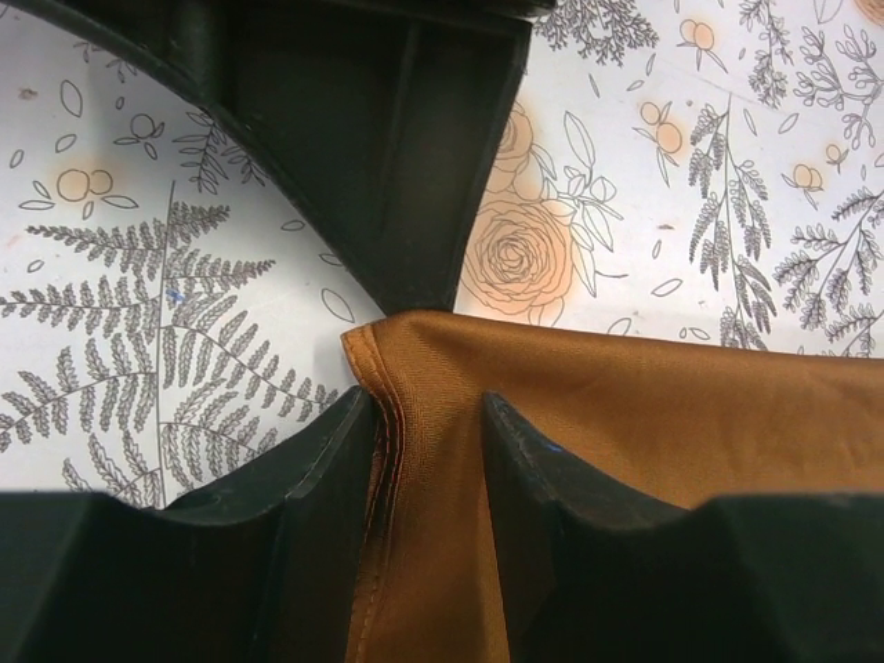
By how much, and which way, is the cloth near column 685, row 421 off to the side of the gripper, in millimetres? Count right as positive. 81
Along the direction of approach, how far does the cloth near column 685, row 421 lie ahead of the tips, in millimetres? 6
